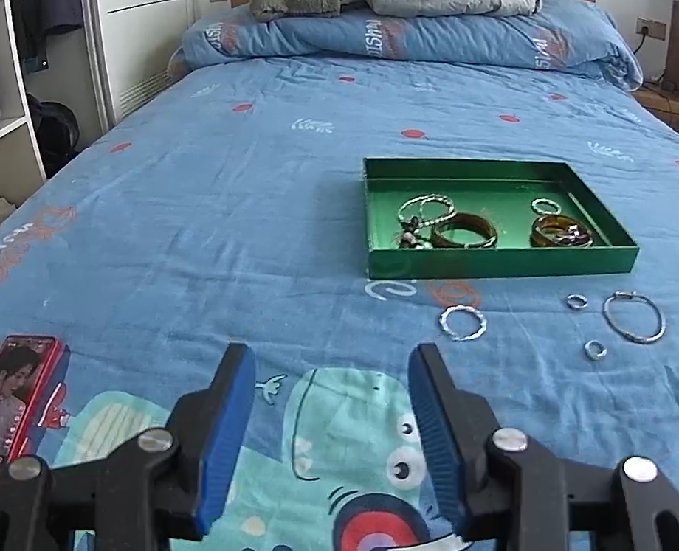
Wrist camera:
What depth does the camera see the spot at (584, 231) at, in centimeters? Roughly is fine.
approximately 47 cm
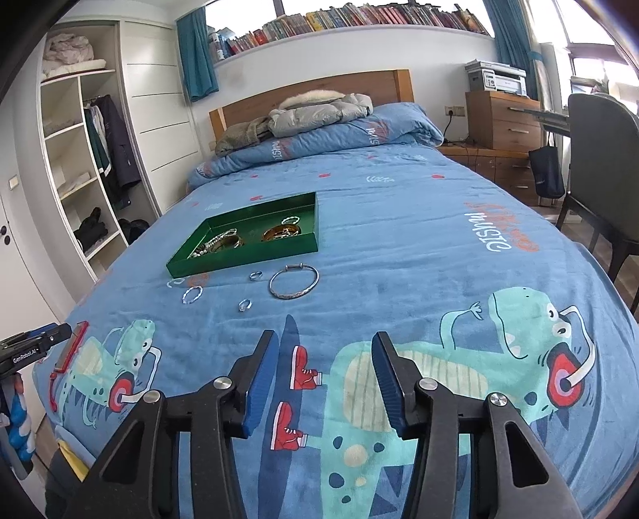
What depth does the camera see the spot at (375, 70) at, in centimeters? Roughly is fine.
approximately 128 cm
